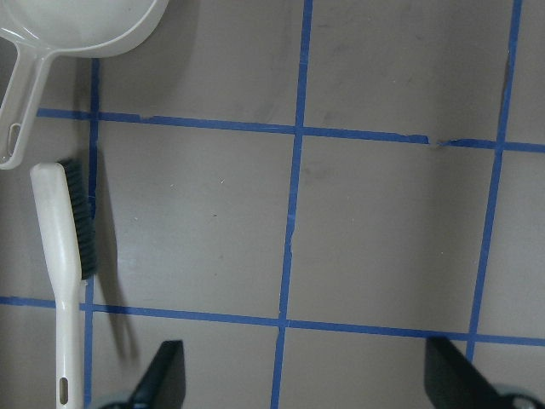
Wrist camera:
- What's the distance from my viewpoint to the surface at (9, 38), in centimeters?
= 40.4
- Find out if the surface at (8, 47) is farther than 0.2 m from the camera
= Yep.
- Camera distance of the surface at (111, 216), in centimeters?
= 48.3
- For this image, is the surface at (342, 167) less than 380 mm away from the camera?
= Nope.
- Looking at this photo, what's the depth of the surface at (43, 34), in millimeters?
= 460
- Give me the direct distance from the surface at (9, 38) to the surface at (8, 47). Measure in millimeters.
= 74
